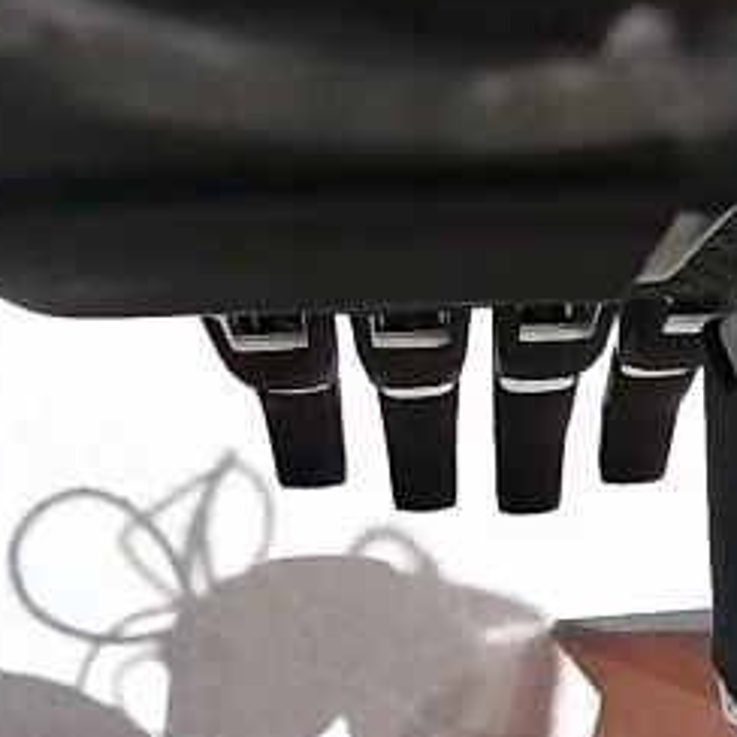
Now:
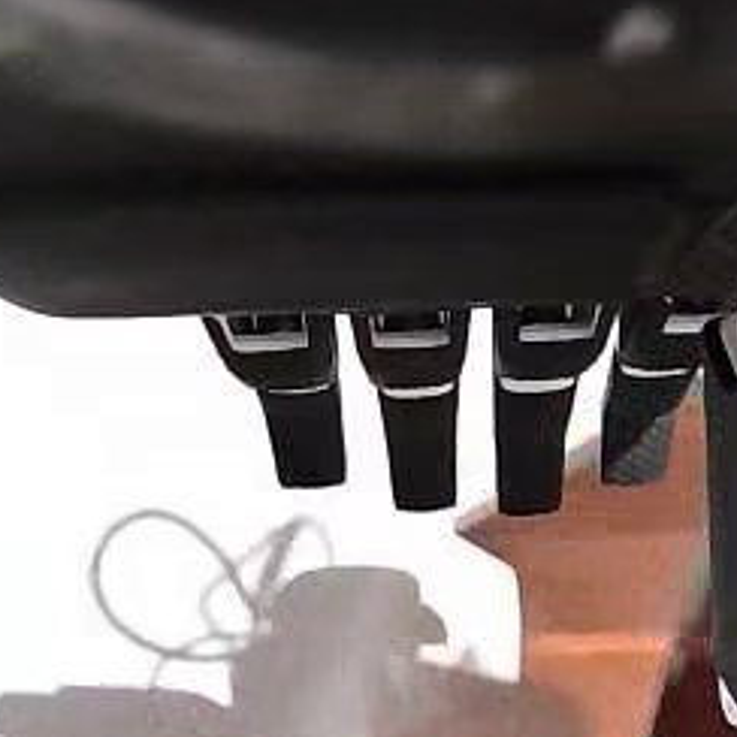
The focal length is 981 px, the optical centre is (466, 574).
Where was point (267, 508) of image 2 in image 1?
[372, 530]
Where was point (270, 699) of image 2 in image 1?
[293, 731]
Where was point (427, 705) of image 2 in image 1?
out of view
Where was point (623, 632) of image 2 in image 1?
out of view
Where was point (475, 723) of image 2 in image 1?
out of view
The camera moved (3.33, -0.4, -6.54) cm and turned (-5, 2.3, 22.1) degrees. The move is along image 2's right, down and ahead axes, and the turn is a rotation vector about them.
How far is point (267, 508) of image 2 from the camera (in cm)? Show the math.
Same point in image 1: (372, 530)
Lens distortion: small
Corrected for the turn = (372, 530) rotated by (5, -2.3, -22.1) degrees = (306, 492)
Shift in x = 306 - 267 = 39 px
Pixels from centre = 306 - 466 = -160 px
Depth = (focal length * move right - pixels from centre * move ahead) / shift = (981 * 3.33 - (-160) * (-6.54)) / 39 = (3266.73 - 1046.4) / 39 = 2220.33 / 39 = 56.9 cm
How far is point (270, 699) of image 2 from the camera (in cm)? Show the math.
Same point in image 1: (293, 731)
Lens distortion: small
Corrected for the turn = (293, 731) rotated by (5, -2.3, -22.1) degrees = (311, 707)
Shift in x = 311 - 270 = 41 px
Pixels from centre = 311 - 466 = -155 px
Depth = (focal length * move right - pixels from centre * move ahead) / shift = (981 * 3.33 - (-155) * (-6.54)) / 41 = (3266.73 - 1013.7) / 41 = 2253.03 / 41 = 55.0 cm
